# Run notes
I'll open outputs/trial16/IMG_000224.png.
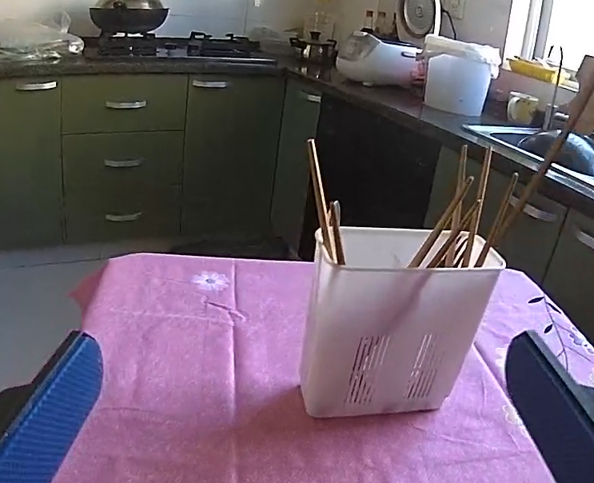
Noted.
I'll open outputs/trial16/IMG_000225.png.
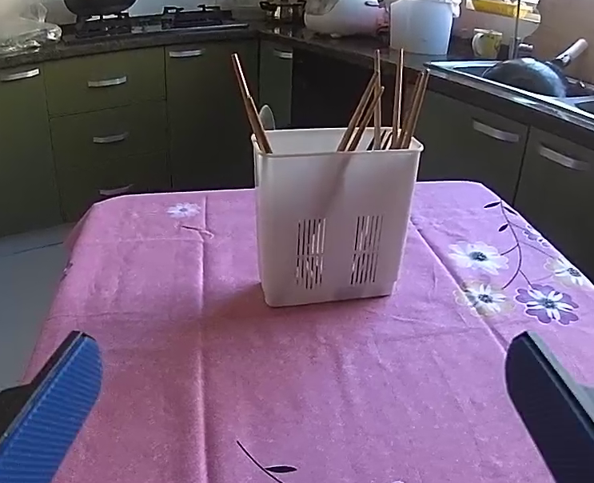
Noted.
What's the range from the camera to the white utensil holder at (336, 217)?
429 mm.

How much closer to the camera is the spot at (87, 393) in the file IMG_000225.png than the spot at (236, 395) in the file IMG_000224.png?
314 mm.

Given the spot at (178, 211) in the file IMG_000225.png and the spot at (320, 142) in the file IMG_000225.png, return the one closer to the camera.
The spot at (320, 142) in the file IMG_000225.png.

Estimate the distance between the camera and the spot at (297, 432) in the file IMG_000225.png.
346 mm.

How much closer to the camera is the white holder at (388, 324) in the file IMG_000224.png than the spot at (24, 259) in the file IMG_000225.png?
1392 mm.

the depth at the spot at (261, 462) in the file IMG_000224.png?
359 mm.

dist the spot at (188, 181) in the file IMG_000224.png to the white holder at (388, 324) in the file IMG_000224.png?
1648 mm.

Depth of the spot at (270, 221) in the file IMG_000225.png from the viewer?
422 mm.

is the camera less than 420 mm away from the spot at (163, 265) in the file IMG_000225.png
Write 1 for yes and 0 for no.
0

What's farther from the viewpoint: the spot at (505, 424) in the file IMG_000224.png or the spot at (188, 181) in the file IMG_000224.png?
The spot at (188, 181) in the file IMG_000224.png.

